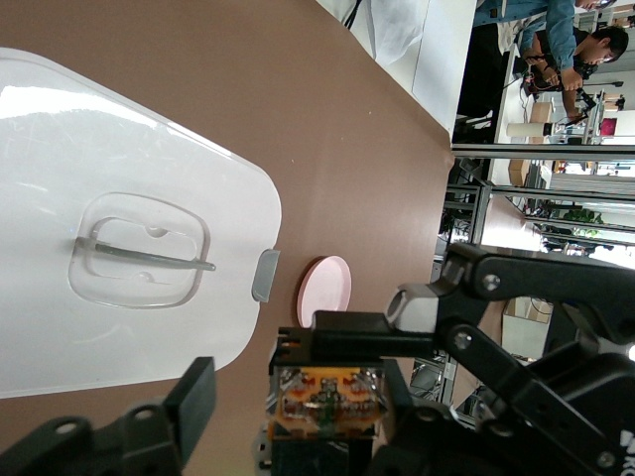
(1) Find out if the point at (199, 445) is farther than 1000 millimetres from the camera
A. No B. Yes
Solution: A. No
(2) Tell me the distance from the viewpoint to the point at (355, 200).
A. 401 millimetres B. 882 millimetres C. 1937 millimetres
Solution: B. 882 millimetres
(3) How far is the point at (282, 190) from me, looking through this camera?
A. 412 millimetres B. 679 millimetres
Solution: B. 679 millimetres
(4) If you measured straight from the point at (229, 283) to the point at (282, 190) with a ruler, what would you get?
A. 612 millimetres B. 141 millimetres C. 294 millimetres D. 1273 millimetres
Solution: C. 294 millimetres
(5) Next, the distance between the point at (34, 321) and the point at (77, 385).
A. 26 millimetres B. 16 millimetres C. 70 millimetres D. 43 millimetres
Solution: C. 70 millimetres
